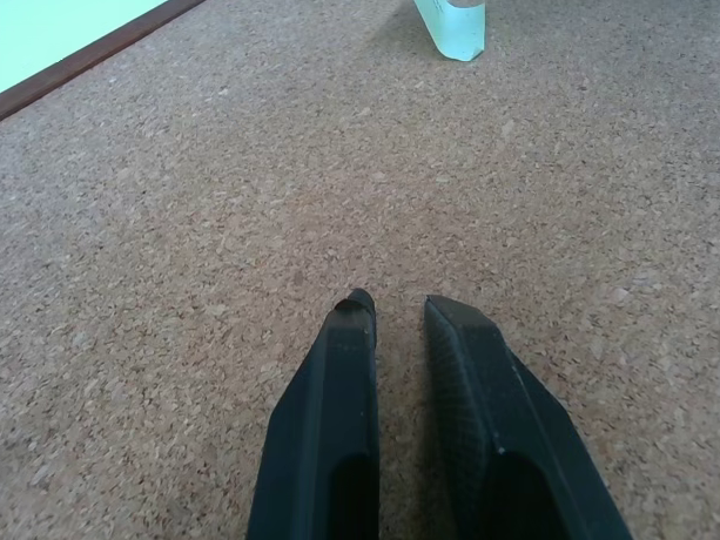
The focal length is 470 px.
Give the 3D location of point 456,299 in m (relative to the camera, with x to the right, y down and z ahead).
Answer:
(0.022, 0.007, 0.109)

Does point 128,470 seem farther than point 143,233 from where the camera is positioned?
No

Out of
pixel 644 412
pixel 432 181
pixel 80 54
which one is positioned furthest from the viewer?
pixel 80 54

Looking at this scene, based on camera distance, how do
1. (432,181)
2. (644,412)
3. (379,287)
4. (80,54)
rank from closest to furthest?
(644,412)
(379,287)
(432,181)
(80,54)

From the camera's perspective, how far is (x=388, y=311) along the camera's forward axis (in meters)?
0.109

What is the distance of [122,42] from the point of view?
22.1 cm

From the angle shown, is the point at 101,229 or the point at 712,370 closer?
the point at 712,370

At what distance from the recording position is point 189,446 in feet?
0.308

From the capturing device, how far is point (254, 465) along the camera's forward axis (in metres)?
0.090

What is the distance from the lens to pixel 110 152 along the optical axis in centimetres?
16.4

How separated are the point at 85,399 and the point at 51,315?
30 mm

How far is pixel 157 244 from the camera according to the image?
0.131m

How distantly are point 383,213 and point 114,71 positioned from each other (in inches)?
6.19

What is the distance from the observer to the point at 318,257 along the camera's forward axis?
122 millimetres

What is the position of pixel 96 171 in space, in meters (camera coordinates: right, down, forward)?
(-0.090, -0.034, 0.157)

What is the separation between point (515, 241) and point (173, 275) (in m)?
0.089

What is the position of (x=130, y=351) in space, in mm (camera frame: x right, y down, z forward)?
(-54, 19, 110)

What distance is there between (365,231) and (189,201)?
0.187 feet

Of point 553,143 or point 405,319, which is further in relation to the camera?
point 553,143

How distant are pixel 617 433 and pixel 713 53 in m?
0.153

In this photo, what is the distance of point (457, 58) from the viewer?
6.98 inches

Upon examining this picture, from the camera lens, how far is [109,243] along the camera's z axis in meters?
0.134

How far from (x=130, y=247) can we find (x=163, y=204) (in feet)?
0.058
